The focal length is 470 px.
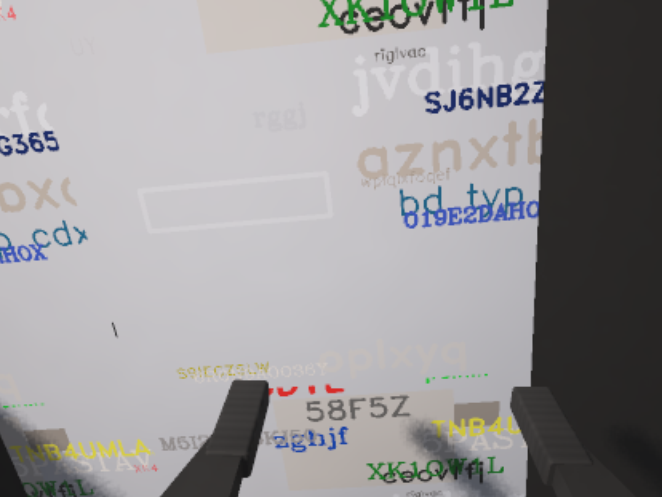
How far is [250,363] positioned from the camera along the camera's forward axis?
0.177 metres

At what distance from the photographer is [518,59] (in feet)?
0.434

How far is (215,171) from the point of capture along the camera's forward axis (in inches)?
5.90

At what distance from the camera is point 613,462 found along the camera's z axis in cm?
18.7

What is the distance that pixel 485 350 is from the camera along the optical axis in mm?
170

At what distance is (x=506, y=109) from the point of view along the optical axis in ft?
0.452

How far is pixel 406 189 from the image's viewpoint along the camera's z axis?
14.9 cm

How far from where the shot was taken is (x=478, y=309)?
16.4 centimetres
